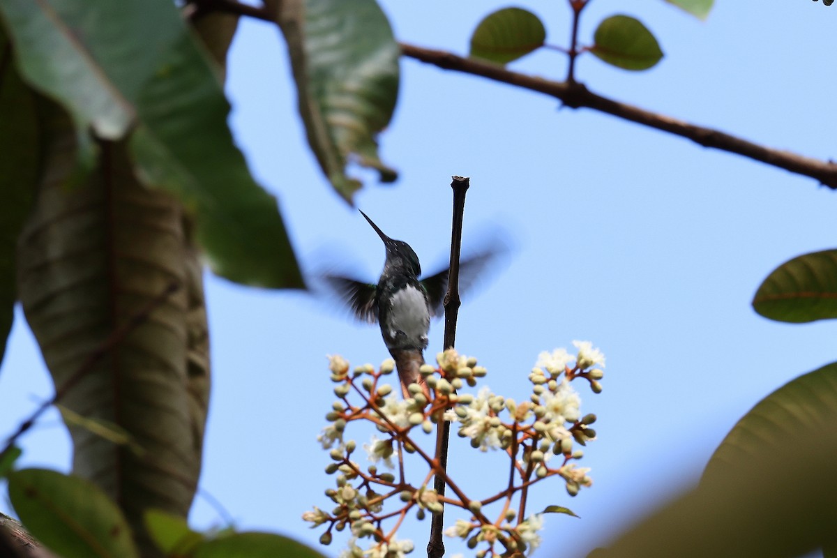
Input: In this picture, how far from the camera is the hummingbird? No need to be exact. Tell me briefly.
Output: Somewhere near 0.59 metres.
